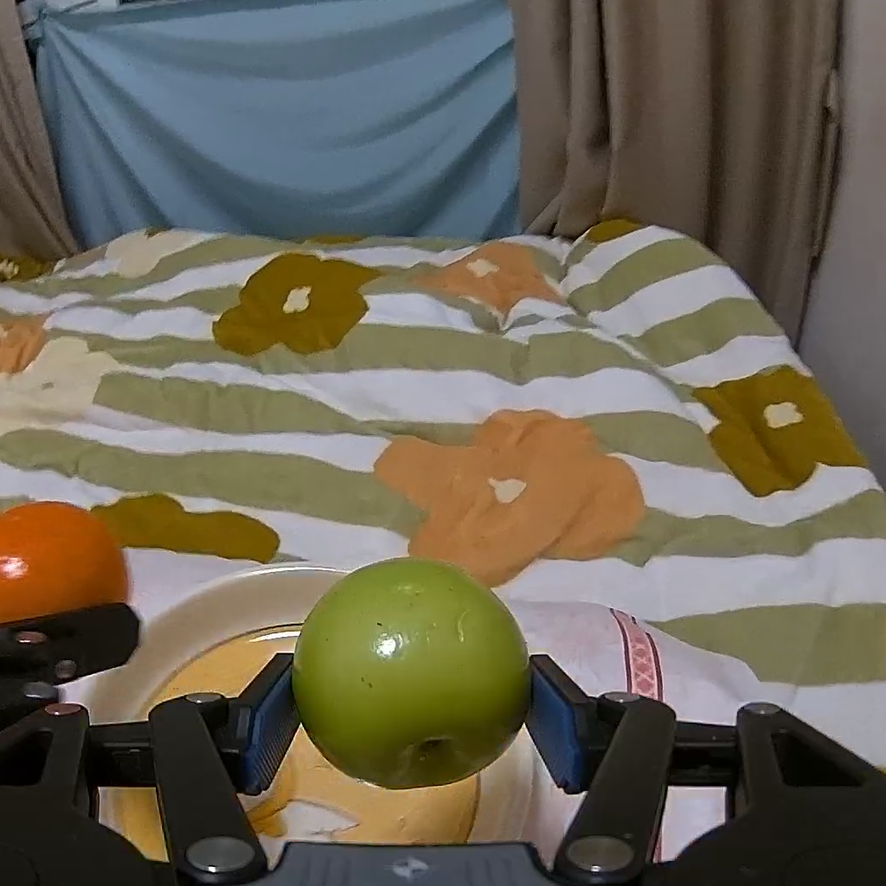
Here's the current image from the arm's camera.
Would you mind estimating how wide the green apple is? Answer: Measured across, the green apple comes to 4.7 cm.
Which has the lower depth value, the blue sheet at (356,108) or the striped flowered quilt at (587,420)? Answer: In the depth comparison of the blue sheet at (356,108) and the striped flowered quilt, the closer one is the striped flowered quilt.
Give the depth of the green apple relative to the camera. Answer: From the lens, the green apple is about 11.6 cm away.
